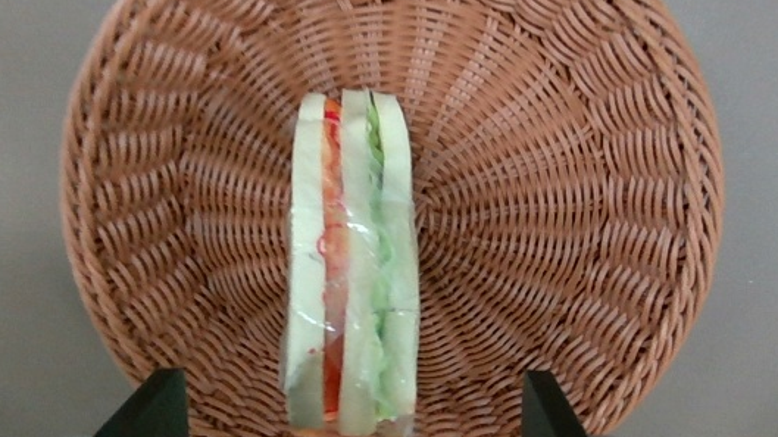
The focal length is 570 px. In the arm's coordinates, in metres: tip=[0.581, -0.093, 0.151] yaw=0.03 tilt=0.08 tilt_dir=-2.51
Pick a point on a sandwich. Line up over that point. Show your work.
Sandwich: at (350, 262)
Where the gripper would land: (372, 322)
Error right in the picture ≈ -0.008 m
Error up in the picture ≈ 0.017 m
Picture right, in the arm's axes = (cos(yaw), sin(yaw)) = (cos(0.03), sin(0.03)) = (1.000, 0.030)
Picture up, in the arm's axes = (-sin(yaw), cos(yaw)) = (-0.030, 1.000)
Move = error right × picture right + error up × picture up = -0.008 × (1.000, 0.030) + 0.017 × (-0.030, 1.000) = (-0.009, 0.017) m
Target = tip + move = (0.581, -0.093) + (-0.009, 0.017) = (0.572, -0.076) m
Length of the move = √((-0.009)² + 0.017²) = 0.019 m
Already lined up (within 0.02 m)? 0.019 < 0.02, so yes
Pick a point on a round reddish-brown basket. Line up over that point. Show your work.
Round reddish-brown basket: at (559, 130)
Where the gripper would land: (372, 322)
Error right in the picture ≈ 0.084 m
Error up in the picture ≈ 0.058 m
Picture right, in the arm's axes = (cos(yaw), sin(yaw)) = (cos(0.03), sin(0.03)) = (1.000, 0.030)
Picture up, in the arm's axes = (-sin(yaw), cos(yaw)) = (-0.030, 1.000)
Move = error right × picture right + error up × picture up = 0.084 × (1.000, 0.030) + 0.058 × (-0.030, 1.000) = (0.082, 0.061) m
Target = tip + move = (0.581, -0.093) + (0.082, 0.061) = (0.663, -0.032) m
Length of the move = √(0.082² + 0.061²) = 0.102 m
Already lined up (within 0.02 m)? 0.102 ≥ 0.02, so no
